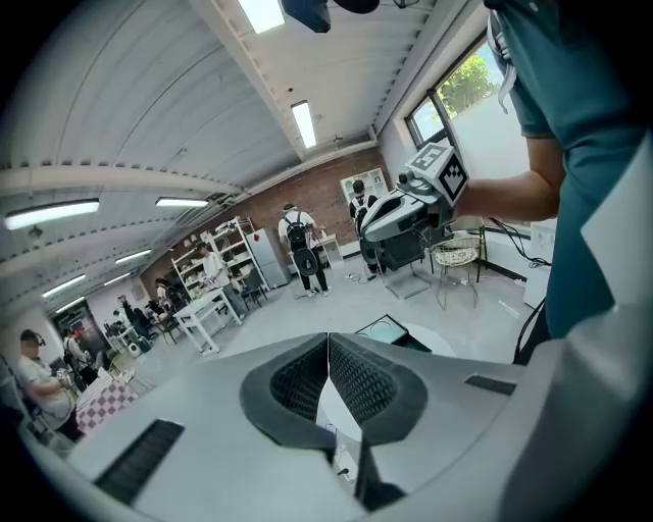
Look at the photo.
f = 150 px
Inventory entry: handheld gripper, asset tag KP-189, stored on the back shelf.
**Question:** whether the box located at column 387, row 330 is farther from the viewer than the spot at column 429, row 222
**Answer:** yes

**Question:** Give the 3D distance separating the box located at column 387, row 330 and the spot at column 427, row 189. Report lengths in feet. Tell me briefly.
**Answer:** ~2.1 feet

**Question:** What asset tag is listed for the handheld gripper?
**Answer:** The asset tag listed is KP-189.

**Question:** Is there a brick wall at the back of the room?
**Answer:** Yes, there is.

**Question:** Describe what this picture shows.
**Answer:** A fisheye view from a gripper with dark textured fingers shows a bright workshop-like room where several people stand or sit among tables, chairs and shelves, while someone in teal on the right holds a similar-looking device with a square marker on it.

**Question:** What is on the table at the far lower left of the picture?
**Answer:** It is a checkered cloth in pinkish purple and white.

